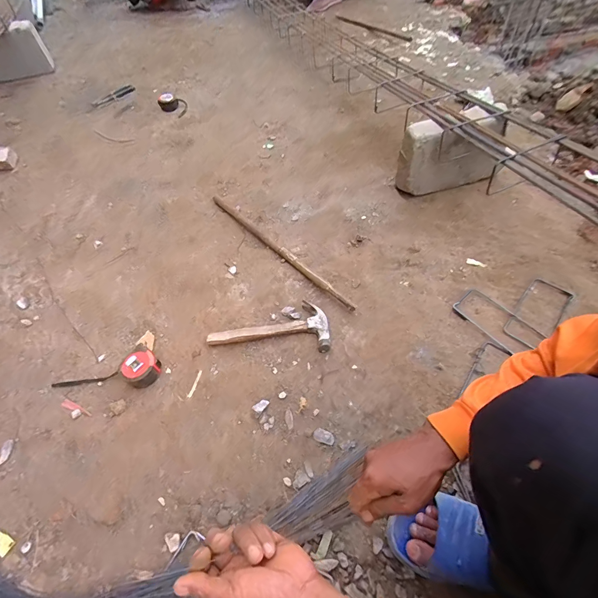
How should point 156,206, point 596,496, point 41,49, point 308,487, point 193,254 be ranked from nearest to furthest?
point 596,496 → point 308,487 → point 193,254 → point 156,206 → point 41,49

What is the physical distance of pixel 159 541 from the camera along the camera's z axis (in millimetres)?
571

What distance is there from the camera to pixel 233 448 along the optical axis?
65.5cm

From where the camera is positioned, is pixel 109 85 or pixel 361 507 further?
pixel 109 85

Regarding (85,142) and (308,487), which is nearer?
(308,487)

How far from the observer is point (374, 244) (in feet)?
3.044

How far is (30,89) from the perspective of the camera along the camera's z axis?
5.234 ft

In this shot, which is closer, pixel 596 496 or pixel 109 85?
pixel 596 496

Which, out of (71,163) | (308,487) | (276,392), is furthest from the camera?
(71,163)

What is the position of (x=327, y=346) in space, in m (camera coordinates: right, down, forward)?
(0.061, 0.100, 0.739)

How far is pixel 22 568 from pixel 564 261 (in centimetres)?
127.3

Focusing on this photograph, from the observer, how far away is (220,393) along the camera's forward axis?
0.716 meters

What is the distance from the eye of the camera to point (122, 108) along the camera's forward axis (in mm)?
1483

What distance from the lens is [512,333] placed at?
29.79 inches

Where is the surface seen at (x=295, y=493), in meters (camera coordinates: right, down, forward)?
(-0.006, 0.334, 0.596)

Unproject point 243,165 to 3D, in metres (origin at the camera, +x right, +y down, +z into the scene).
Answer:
(-0.190, -0.463, 1.202)

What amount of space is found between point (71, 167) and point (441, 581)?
1.530m

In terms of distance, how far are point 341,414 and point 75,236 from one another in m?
0.896

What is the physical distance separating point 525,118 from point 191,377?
1.507 m

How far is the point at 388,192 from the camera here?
1057 mm

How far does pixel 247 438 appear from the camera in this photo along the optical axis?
666 millimetres

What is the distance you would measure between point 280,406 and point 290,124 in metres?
1.057

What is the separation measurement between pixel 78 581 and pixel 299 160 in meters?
1.145
